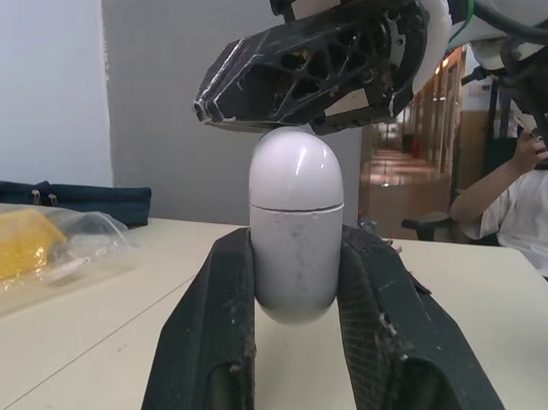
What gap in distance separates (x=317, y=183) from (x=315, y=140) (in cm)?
1.1

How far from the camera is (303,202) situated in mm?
79

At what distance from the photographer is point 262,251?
0.271 ft

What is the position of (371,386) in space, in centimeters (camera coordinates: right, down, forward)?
(1.6, 3.0, 6.6)

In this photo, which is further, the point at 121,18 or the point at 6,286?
the point at 121,18

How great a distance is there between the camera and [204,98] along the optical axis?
104mm

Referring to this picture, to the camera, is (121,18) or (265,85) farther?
(121,18)

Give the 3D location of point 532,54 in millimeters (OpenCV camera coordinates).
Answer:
(145, -85, 221)

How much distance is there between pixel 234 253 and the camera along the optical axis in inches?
3.18

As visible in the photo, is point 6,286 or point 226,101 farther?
point 6,286

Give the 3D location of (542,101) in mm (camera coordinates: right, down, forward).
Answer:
(157, -61, 232)

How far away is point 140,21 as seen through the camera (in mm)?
837

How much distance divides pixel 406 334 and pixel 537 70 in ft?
0.755

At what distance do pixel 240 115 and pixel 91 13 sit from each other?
88.8 cm

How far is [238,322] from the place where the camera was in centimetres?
6.3

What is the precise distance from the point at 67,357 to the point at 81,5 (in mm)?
777

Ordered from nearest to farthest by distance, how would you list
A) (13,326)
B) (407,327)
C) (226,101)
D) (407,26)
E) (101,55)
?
(407,327)
(226,101)
(407,26)
(13,326)
(101,55)

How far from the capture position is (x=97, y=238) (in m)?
0.454

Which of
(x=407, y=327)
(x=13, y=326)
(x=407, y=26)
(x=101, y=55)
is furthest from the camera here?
(x=101, y=55)

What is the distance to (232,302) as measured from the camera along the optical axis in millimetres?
66

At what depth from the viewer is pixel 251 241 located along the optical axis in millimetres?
88
